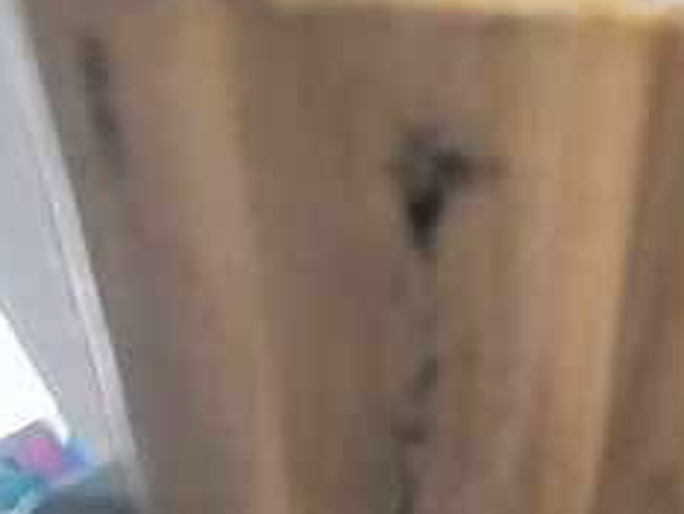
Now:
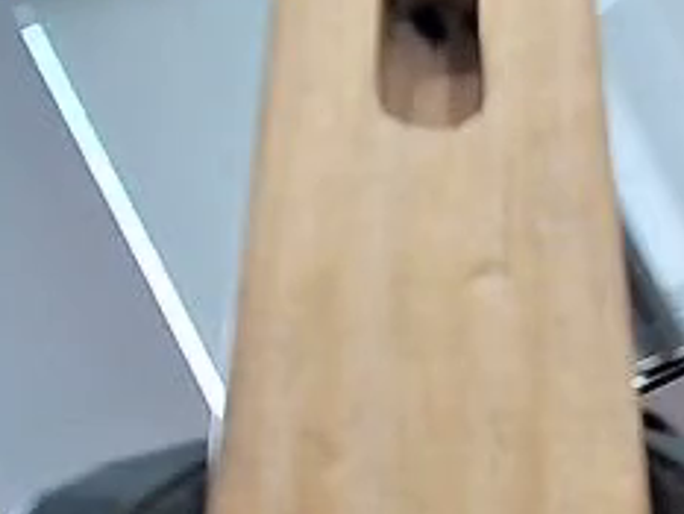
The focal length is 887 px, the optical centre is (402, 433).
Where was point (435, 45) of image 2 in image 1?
moved
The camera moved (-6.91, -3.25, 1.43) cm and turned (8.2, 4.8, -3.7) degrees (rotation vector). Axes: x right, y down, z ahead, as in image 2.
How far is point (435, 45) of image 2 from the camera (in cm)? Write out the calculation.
Match in image 1: it moved, so can't triangulate
Estimated depth ≈ 9.2 cm
